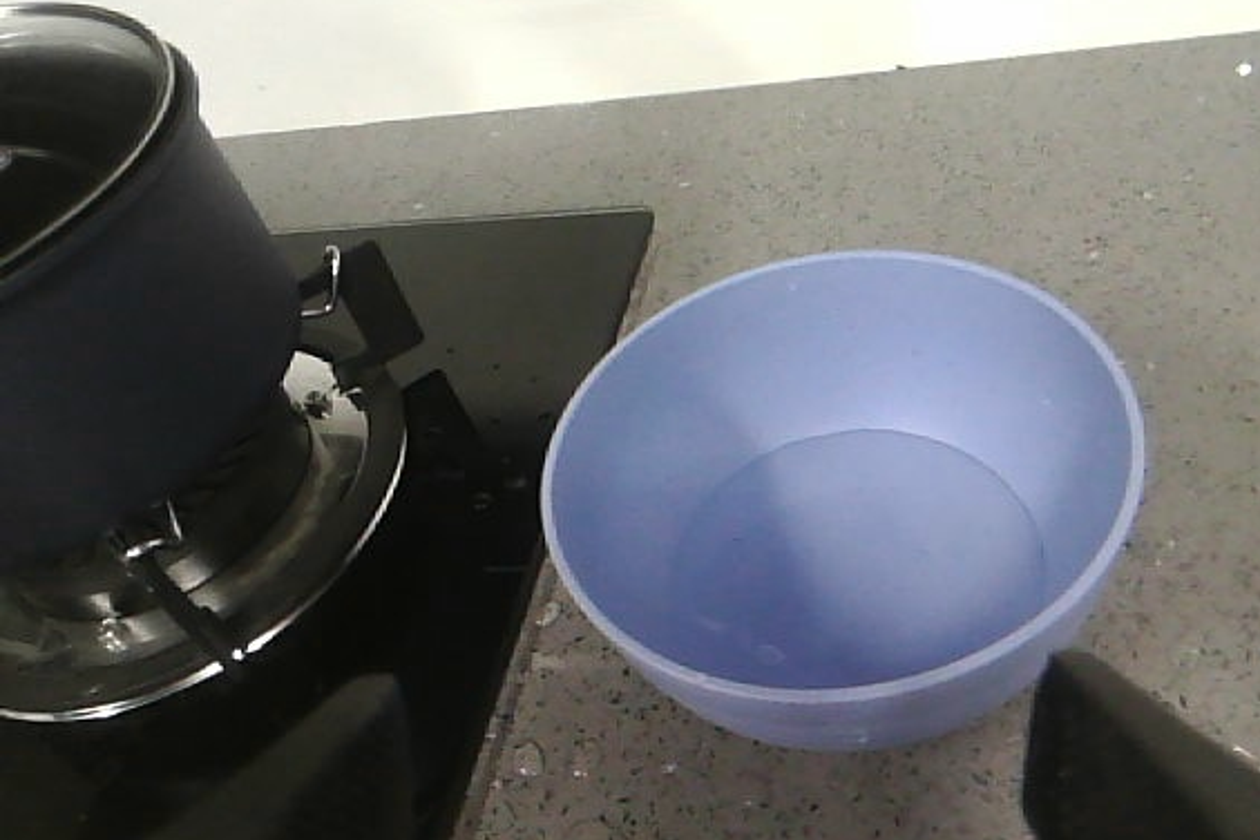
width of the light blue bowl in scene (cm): 14.0
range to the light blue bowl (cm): 33.3
